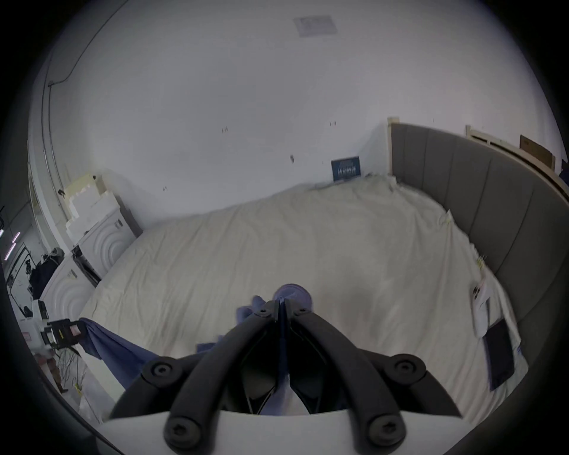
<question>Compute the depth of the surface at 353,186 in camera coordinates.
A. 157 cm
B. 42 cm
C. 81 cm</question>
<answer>C.</answer>
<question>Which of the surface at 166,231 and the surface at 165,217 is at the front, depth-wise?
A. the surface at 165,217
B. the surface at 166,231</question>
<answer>B.</answer>
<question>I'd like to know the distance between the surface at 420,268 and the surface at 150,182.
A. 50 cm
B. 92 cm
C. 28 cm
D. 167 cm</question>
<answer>D.</answer>
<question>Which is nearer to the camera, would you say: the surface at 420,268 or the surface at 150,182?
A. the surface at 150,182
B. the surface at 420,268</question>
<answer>B.</answer>
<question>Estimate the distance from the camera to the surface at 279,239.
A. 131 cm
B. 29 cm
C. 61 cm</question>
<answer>C.</answer>
